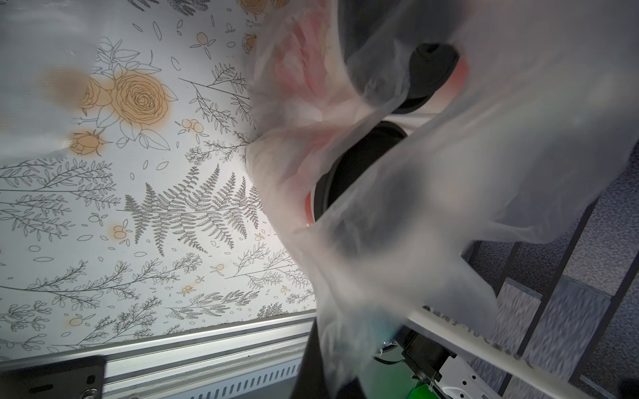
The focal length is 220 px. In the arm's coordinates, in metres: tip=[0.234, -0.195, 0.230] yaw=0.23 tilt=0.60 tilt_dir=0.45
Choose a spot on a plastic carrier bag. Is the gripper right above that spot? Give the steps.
Plastic carrier bag: pixel (58, 24)
Going straight down, the gripper lands at: (221, 190)
Gap right in the picture: about -0.093 m
Gap up in the picture: about 0.138 m
Picture right, in the arm's axes = (cos(yaw), sin(yaw)) = (cos(0.23), sin(0.23)) = (0.974, 0.228)
Picture up, in the arm's axes = (-sin(yaw), cos(yaw)) = (-0.228, 0.974)
Move = gap right * picture right + gap up * picture up = -0.093 * (0.974, 0.228) + 0.138 * (-0.228, 0.974) = (-0.122, 0.113) m
Goal = tip + move = (0.234, -0.195) + (-0.122, 0.113) = (0.112, -0.082) m
Distance to move = sqrt((-0.122)^2 + 0.113^2) = 0.166 m
Lined up (within 0.02 m)? 0.166 >= 0.02, so no
